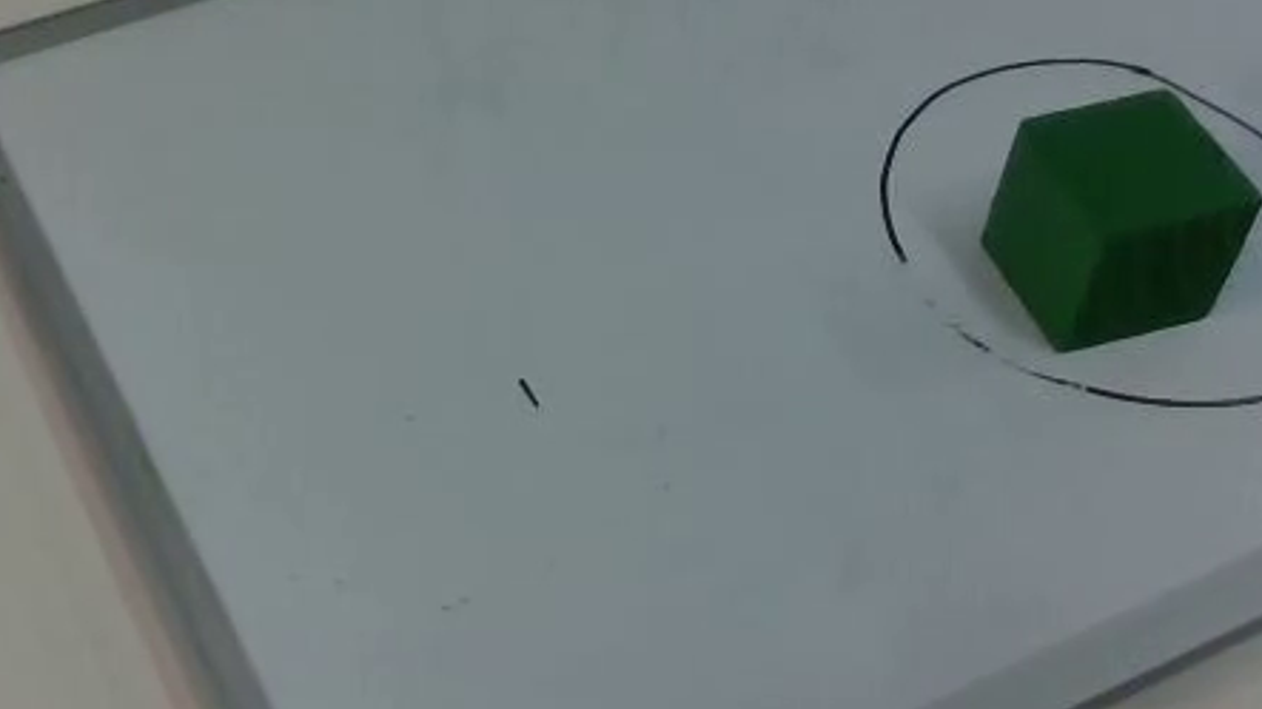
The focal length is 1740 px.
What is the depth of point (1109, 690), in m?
0.44
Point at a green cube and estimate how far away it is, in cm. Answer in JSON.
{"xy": [1120, 223], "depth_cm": 47.8}
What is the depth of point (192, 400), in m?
0.51
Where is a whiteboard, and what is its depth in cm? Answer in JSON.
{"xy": [613, 485], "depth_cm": 48.5}
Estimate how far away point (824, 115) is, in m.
0.58
